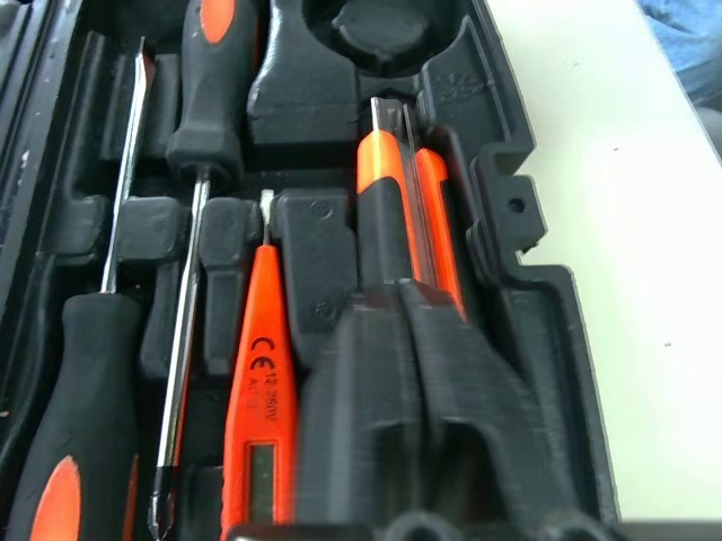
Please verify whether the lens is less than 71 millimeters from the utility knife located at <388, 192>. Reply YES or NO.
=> NO
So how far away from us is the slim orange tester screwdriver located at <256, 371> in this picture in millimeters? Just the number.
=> 108
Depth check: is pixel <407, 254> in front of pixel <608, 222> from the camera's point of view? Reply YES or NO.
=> YES
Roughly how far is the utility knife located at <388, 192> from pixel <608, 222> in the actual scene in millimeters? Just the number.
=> 86
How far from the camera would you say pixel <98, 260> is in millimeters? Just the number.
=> 122
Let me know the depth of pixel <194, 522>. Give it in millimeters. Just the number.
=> 101
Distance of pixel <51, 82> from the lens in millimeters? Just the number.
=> 136
